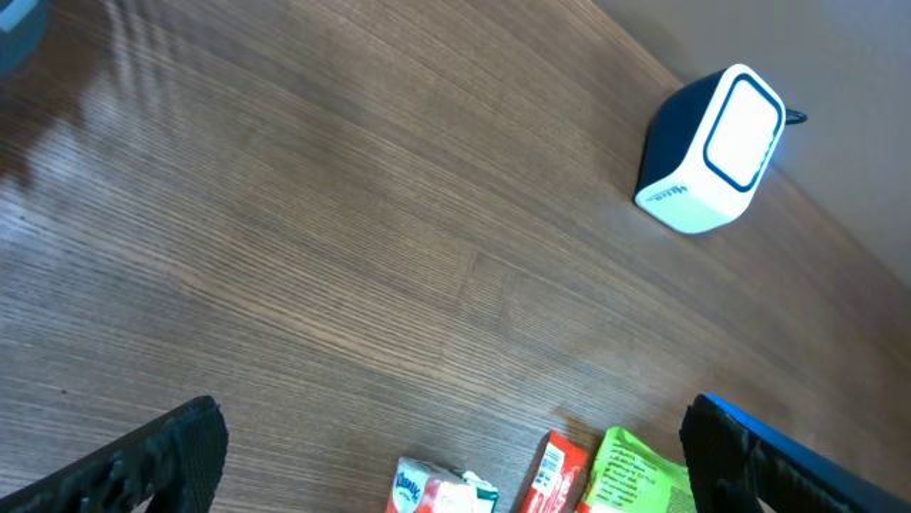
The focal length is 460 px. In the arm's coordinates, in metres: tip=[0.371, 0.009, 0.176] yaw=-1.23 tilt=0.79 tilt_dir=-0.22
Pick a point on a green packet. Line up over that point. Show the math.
Green packet: pixel (636, 483)
Where the gripper would land: (293, 372)
Offset right in the picture: about 0.247 m
Offset up in the picture: about -0.085 m
Picture right, in the arm's axes = (cos(yaw), sin(yaw)) = (cos(-1.23), sin(-1.23)) = (0.334, -0.942)
Picture up, in the arm's axes = (-sin(yaw), cos(yaw)) = (0.942, 0.334)
Move = offset right * picture right + offset up * picture up = 0.247 * (0.334, -0.942) + (-0.085) * (0.942, 0.334) = (0.002, -0.261) m
Goal = tip + move = (0.371, 0.009) + (0.002, -0.261) = (0.373, -0.252) m
Distance to move = sqrt(0.002^2 + (-0.261)^2) = 0.261 m
Already lined up (within 0.02 m)? 0.261 >= 0.02, so no
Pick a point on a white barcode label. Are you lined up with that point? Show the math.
White barcode label: pixel (551, 460)
Where the gripper would land: (293, 372)
Offset right in the picture: about 0.183 m
Offset up in the picture: about -0.066 m
Picture right, in the arm's axes = (cos(yaw), sin(yaw)) = (cos(-1.23), sin(-1.23)) = (0.334, -0.942)
Picture up, in the arm's axes = (-sin(yaw), cos(yaw)) = (0.942, 0.334)
Move = offset right * picture right + offset up * picture up = 0.183 * (0.334, -0.942) + (-0.066) * (0.942, 0.334) = (-0.001, -0.194) m
Goal = tip + move = (0.371, 0.009) + (-0.001, -0.194) = (0.370, -0.185) m
Distance to move = sqrt((-0.001)^2 + (-0.194)^2) = 0.194 m
Lined up (within 0.02 m)? 0.194 >= 0.02, so no
